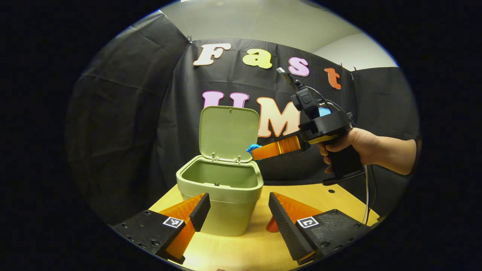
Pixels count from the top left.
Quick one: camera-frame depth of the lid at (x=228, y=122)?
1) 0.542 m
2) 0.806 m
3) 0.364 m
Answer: 3
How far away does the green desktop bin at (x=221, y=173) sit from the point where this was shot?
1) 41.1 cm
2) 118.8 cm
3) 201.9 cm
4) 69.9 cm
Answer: 1
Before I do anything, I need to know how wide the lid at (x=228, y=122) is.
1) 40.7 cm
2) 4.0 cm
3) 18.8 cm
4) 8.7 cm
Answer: 3
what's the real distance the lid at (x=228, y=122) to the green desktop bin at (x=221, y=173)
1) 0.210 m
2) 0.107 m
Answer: 1
